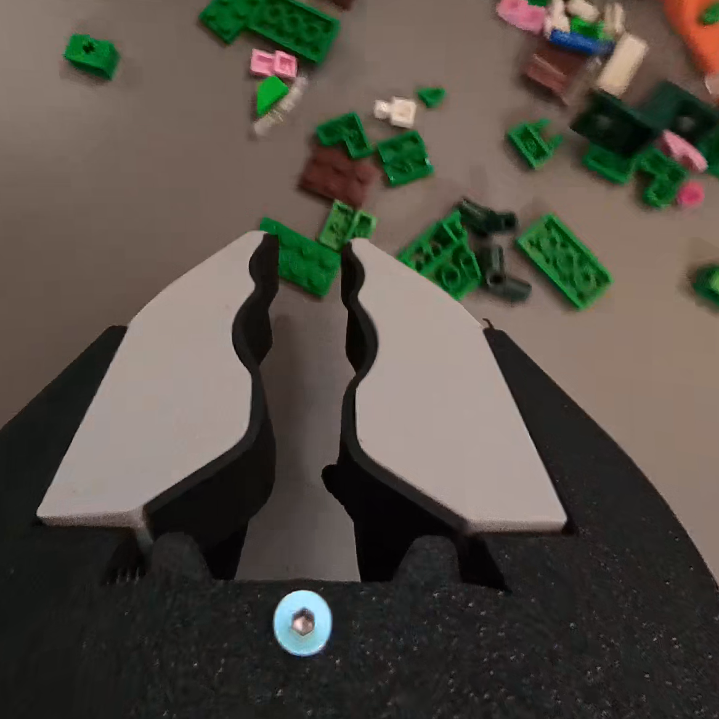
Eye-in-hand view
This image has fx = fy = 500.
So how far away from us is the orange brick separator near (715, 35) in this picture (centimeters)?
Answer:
17.2 cm
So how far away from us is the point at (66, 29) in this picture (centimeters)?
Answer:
16.2 cm
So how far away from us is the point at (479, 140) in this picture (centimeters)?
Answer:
17.5 cm
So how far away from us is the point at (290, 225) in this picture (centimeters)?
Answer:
17.1 cm
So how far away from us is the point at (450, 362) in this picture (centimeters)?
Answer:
9.0 cm
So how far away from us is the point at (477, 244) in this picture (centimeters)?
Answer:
17.5 cm
